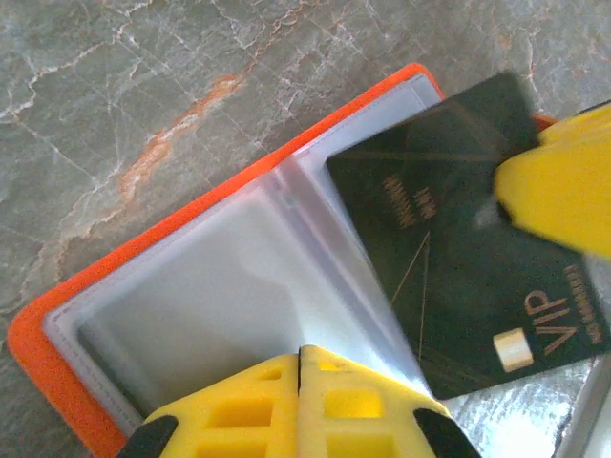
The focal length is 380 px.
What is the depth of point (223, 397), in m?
0.070
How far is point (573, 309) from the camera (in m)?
0.104
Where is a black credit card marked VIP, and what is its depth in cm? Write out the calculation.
Location: (449, 248)
Opposite edges: (419, 115), (539, 372)
Span in pixels = √((539 − 419)² + (372 − 115)²) = 284 px
True span ≈ 8.2 cm
Depth = focal length × true span ÷ span in pixels = 380 × 8.2 ÷ 284 = 11.0 cm
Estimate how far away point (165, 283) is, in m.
0.092
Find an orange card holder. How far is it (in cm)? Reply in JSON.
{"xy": [57, 316], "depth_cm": 8.1}
